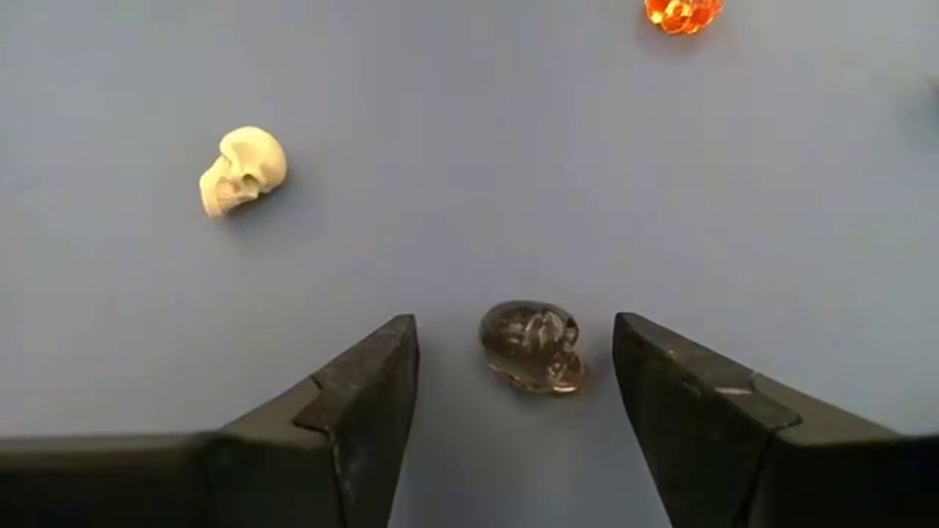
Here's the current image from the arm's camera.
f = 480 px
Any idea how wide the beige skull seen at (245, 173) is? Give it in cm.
2.2 cm

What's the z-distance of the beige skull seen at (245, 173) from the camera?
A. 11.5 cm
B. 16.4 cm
A

